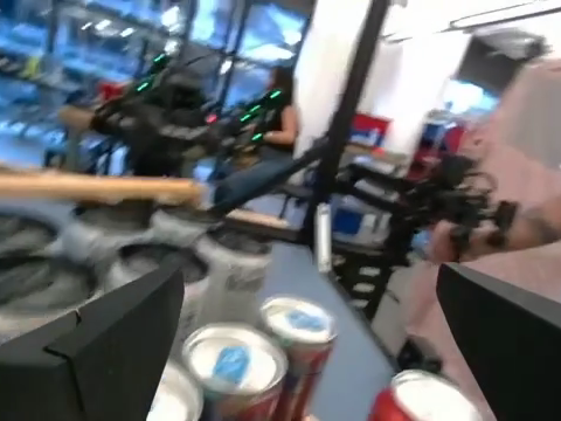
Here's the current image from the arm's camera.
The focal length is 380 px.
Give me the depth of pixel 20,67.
It's roughly 100.9 inches from the lens.

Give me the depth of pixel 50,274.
It's roughly 7.5 inches from the lens.

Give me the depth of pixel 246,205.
It's roughly 35.2 inches from the lens.

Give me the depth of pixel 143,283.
It's roughly 3.5 inches from the lens.

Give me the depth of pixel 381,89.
It's roughly 136.4 inches from the lens.

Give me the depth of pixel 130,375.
It's roughly 3.0 inches from the lens.

